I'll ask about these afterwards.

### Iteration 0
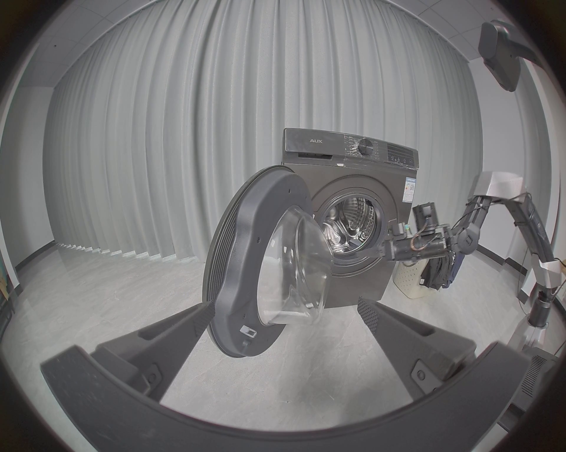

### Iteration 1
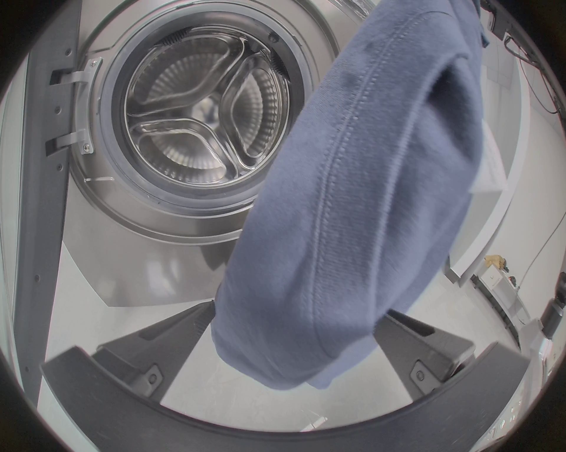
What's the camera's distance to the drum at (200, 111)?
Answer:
353 mm
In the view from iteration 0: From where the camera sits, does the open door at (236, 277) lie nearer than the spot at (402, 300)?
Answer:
yes
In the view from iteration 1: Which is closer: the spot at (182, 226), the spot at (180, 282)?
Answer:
the spot at (182, 226)
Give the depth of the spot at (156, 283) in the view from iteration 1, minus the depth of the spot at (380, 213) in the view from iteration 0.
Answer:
-314 mm
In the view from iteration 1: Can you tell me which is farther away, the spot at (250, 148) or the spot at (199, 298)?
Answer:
the spot at (250, 148)
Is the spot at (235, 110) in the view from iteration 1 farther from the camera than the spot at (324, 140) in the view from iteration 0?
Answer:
no
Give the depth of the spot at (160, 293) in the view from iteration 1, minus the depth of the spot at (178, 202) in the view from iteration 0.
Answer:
-729 mm
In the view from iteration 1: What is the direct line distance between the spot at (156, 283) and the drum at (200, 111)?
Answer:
478 mm
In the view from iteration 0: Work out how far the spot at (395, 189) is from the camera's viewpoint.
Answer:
548 mm
